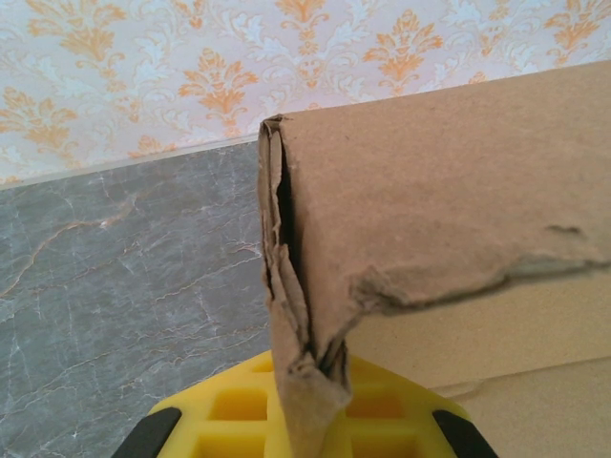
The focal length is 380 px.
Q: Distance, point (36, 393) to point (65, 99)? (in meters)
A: 0.200 meters
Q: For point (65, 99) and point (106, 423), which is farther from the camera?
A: Point (65, 99)
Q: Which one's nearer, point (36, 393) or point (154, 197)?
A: Point (36, 393)
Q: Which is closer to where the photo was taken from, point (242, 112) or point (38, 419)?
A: Point (38, 419)
